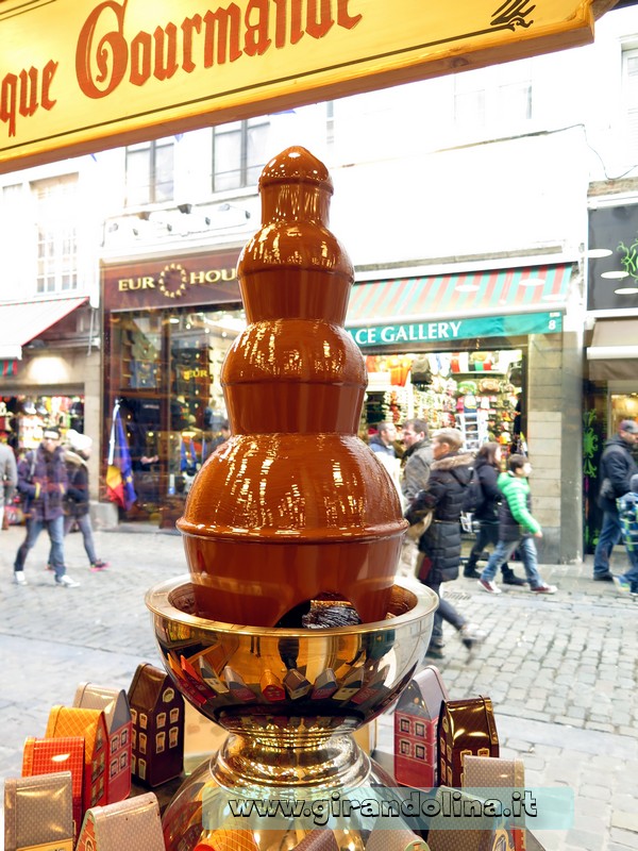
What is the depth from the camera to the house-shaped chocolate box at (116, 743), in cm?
105.8
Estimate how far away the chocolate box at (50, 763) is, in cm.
90.3
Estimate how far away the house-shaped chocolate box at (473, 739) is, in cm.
101.6
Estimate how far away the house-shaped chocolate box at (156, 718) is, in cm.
120.1
